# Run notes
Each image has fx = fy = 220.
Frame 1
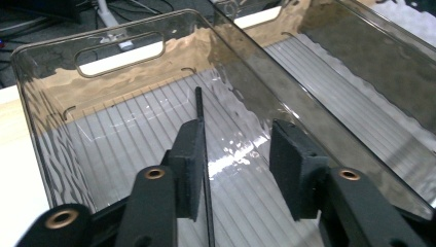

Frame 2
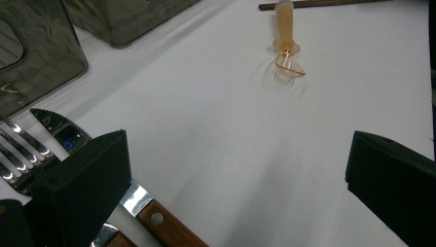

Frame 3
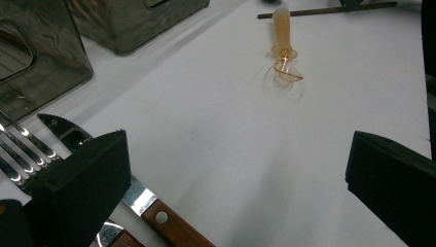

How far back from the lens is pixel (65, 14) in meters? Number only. 0.141
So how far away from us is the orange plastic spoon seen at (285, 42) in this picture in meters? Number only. 0.235
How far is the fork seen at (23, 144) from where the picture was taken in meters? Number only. 0.137
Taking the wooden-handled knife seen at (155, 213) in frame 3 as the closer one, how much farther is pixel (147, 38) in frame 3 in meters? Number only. 0.097
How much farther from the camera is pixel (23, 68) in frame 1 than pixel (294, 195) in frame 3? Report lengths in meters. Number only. 0.023
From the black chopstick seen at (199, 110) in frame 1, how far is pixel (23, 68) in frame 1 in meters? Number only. 0.150
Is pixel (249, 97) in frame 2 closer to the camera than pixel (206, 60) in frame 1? Yes
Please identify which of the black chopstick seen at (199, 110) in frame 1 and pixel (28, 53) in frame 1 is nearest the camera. pixel (28, 53) in frame 1
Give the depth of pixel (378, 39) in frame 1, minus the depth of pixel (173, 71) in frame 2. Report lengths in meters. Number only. 0.073
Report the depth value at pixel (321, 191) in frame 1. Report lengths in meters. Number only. 0.074
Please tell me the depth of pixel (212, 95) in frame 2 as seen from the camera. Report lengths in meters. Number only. 0.179
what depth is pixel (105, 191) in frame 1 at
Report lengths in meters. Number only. 0.187
